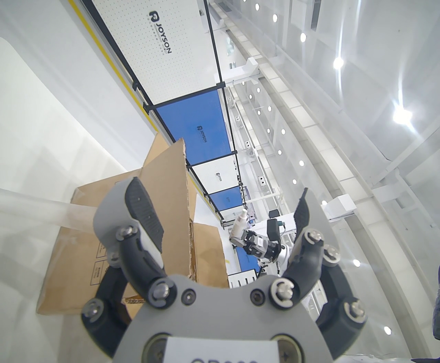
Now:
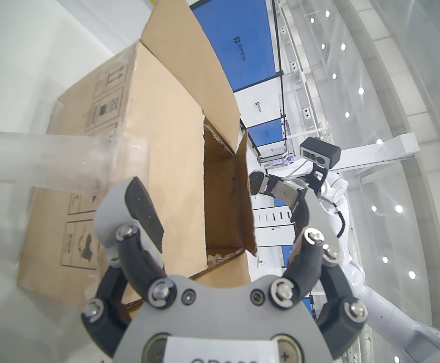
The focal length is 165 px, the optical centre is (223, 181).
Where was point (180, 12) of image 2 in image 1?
[161, 147]
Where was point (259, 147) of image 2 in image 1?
[222, 212]
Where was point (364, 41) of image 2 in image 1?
[298, 128]
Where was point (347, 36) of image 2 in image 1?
[285, 125]
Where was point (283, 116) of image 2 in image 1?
[240, 184]
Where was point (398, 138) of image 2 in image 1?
[336, 199]
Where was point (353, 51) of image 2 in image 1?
[290, 135]
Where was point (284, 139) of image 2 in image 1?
[244, 203]
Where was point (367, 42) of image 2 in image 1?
[300, 128]
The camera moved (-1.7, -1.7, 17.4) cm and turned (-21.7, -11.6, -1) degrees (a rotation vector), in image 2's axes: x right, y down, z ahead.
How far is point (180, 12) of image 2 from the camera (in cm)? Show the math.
Match in image 1: (161, 147)
Lens distortion: too large to triangulate
Depth ~ 20.4 cm
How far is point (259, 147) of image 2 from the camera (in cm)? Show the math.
Match in image 1: (222, 212)
Lens distortion: small
Without the rotation = (222, 212) rotated by (21.7, 11.6, 1) degrees = (256, 149)
Disparity in x = 256 - 259 = -3 px, too small to triangulate
Depth ~ 453.5 cm
